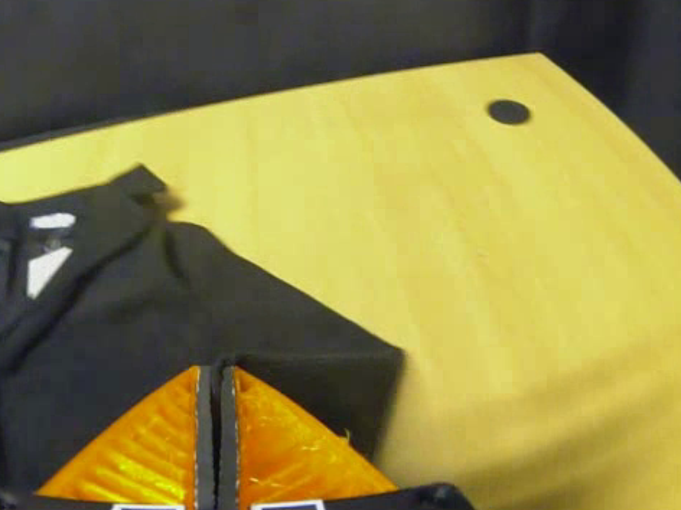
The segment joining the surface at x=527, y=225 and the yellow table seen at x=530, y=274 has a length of 4.6 centimeters.
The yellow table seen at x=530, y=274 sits 27.6 centimeters from the camera.
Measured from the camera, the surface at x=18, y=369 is 22.9 centimeters away.
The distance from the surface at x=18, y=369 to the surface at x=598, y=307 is 34.7 centimeters.
